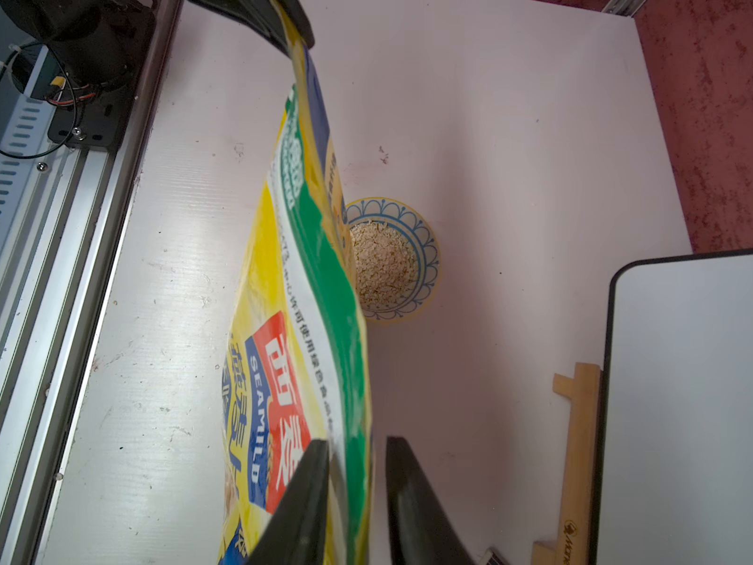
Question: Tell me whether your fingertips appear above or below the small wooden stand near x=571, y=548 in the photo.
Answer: above

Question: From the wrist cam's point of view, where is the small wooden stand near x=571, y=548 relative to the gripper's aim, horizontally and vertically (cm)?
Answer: right by 18 centimetres; down by 22 centimetres

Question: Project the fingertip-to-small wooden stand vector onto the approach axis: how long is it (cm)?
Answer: 8 centimetres

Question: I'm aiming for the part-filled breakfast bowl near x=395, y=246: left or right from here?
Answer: right

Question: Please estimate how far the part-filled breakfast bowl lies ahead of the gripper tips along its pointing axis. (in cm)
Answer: 25 centimetres

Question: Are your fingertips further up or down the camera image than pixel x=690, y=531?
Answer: up

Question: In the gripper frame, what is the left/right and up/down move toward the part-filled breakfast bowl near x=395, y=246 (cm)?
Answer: right by 4 centimetres; down by 4 centimetres

